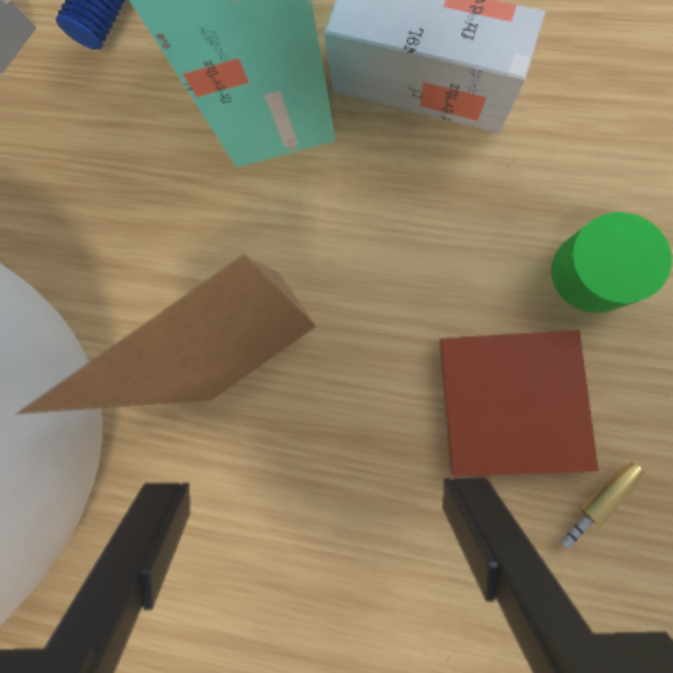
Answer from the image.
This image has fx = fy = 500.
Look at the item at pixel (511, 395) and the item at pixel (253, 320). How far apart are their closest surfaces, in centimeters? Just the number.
5
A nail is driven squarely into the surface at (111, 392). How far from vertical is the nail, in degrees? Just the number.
90
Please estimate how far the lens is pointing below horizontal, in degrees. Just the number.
83
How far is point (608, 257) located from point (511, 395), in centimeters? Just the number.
6
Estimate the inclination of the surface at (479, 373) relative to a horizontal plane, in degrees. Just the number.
0
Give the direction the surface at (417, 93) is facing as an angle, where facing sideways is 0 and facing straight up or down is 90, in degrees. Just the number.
0
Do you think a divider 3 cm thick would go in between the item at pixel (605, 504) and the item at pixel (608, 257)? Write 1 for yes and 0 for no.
1
